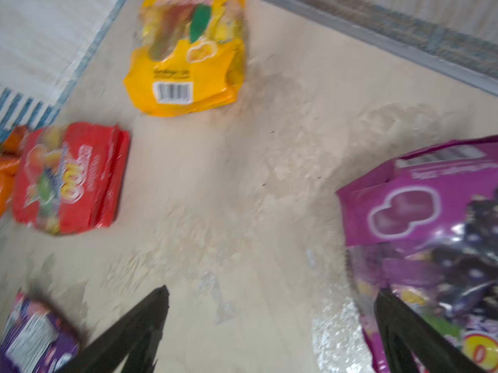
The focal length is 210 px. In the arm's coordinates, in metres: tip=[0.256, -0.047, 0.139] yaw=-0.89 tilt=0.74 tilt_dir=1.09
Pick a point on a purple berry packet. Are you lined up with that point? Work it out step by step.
Purple berry packet: at (40, 345)
Spot straight below the gripper: (313, 262)
Gap right in the image ≈ -0.350 m
Gap up in the image ≈ -0.105 m
Image right, in the arm's axes = (cos(yaw), sin(yaw)) = (cos(-0.89), sin(-0.89)) = (0.629, -0.777)
Image up, in the arm's axes = (-sin(yaw), cos(yaw)) = (0.777, 0.629)
Move = gap right × image right + gap up × image up = -0.350 × (0.629, -0.777) + (-0.105) × (0.777, 0.629) = (-0.302, 0.206) m
Target = tip + move = (0.256, -0.047) + (-0.302, 0.206) = (-0.046, 0.159) m
Length of the move = √((-0.302)² + 0.206²) = 0.366 m
Lined up (within 0.02 m)? 0.366 ≥ 0.02, so no
